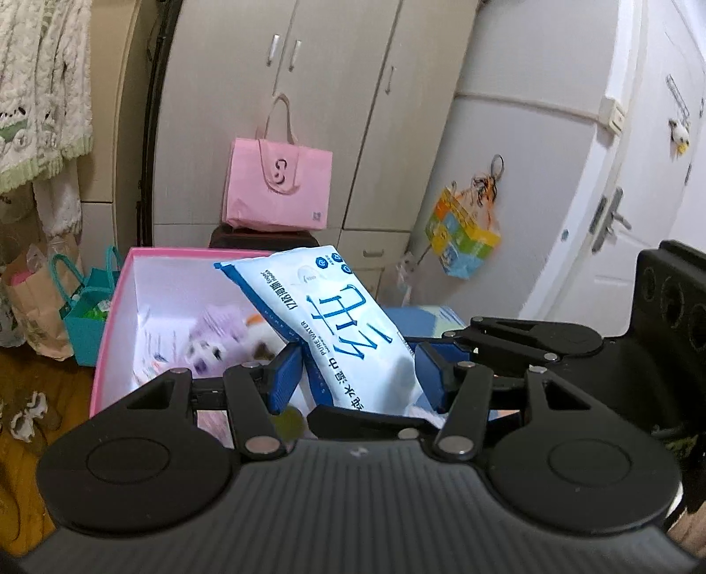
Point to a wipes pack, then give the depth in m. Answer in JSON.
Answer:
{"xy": [344, 327], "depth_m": 0.166}

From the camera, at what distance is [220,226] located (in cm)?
101.5

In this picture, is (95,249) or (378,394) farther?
(95,249)

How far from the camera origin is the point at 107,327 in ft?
0.718

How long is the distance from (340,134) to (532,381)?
1113 millimetres

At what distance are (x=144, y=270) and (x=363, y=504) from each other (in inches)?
15.83

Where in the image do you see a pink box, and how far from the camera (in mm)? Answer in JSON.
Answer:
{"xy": [119, 309], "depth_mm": 265}

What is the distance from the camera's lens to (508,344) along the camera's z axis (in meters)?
0.165

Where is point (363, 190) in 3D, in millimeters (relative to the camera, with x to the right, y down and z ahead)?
(26, -312, 1234)

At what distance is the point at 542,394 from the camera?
7.5 centimetres

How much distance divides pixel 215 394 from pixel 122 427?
4.0 centimetres

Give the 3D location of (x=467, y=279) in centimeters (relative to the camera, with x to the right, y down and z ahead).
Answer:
(39.8, 2.5, 114.9)

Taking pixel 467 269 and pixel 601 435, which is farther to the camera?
pixel 467 269

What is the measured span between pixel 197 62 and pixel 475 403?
1052 mm

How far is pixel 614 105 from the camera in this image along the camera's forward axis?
1.923ft

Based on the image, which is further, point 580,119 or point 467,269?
point 467,269

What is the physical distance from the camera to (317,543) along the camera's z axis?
34mm

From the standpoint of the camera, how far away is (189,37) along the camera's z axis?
68.4 centimetres

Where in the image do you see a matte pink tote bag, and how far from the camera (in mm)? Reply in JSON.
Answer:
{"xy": [278, 190], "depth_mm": 954}

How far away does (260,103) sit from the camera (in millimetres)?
896
